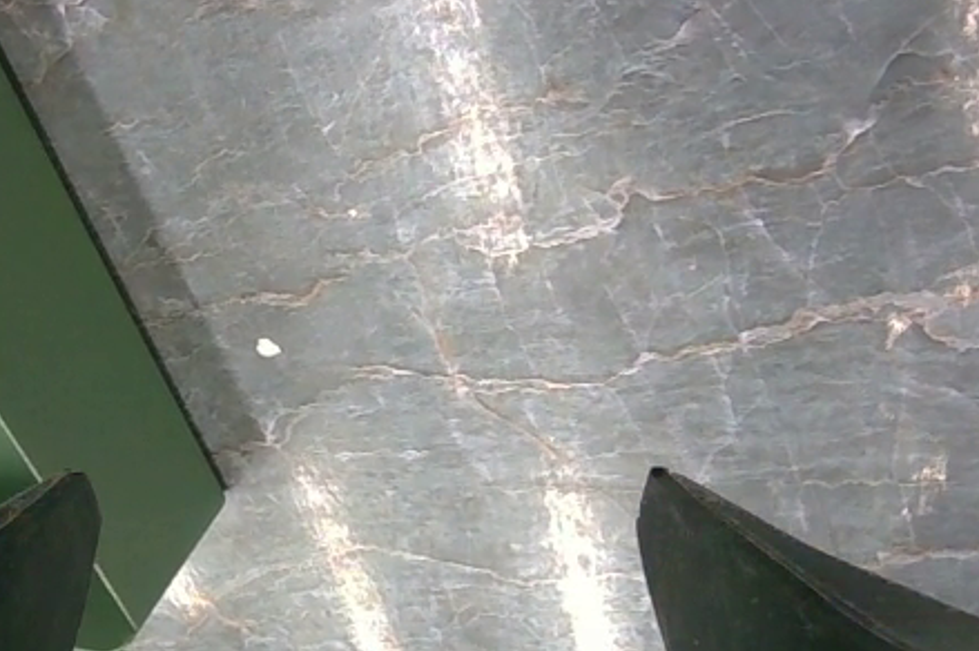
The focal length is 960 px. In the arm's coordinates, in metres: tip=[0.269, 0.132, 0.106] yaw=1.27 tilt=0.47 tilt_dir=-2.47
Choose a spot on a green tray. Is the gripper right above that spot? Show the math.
Green tray: pixel (3, 391)
Going straight down, the gripper lands at: (527, 228)
Gap right in the picture ≈ -0.116 m
Gap up in the picture ≈ -0.041 m
Picture right, in the arm's axes = (cos(yaw), sin(yaw)) = (cos(1.27), sin(1.27)) = (0.296, 0.955)
Picture up, in the arm's axes = (-sin(yaw), cos(yaw)) = (-0.955, 0.296)
Move = gap right × picture right + gap up × picture up = -0.116 × (0.296, 0.955) + (-0.041) × (-0.955, 0.296) = (0.005, -0.123) m
New position = tip + move = (0.269, 0.132) + (0.005, -0.123) = (0.274, 0.009) m
Length of the move = √(0.005² + (-0.123)²) = 0.123 m
Lined up (within 0.02 m)? 0.123 ≥ 0.02, so no
